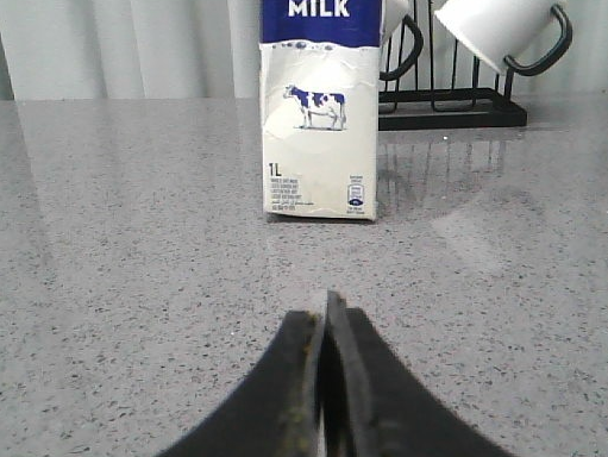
The z-distance from the camera to point [101, 95] is 30.9 inches.
The z-distance from the camera to point [333, 300] is 10.9 inches.
The z-distance from the camera to point [400, 276] is 12.4 inches.
The z-distance from the camera to point [104, 87] is 30.8 inches.
